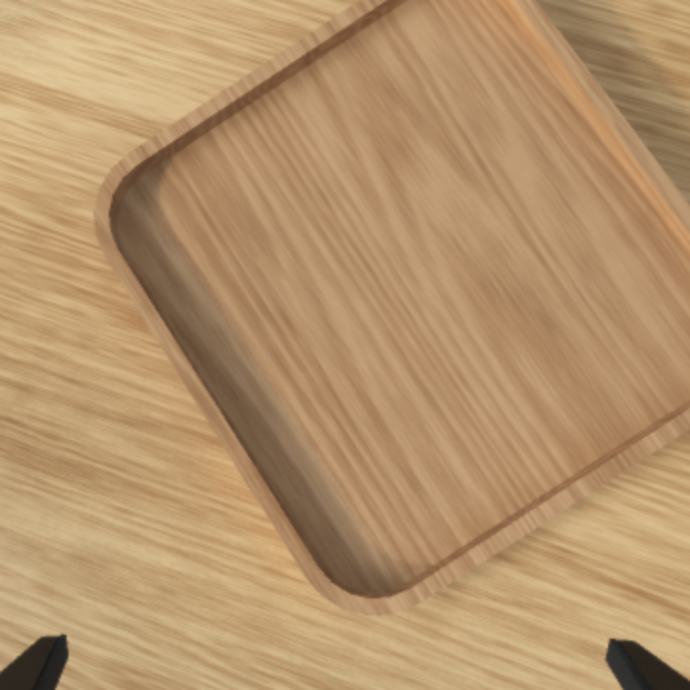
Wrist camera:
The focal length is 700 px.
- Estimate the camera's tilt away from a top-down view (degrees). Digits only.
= 6
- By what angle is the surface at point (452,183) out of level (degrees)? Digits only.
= 0
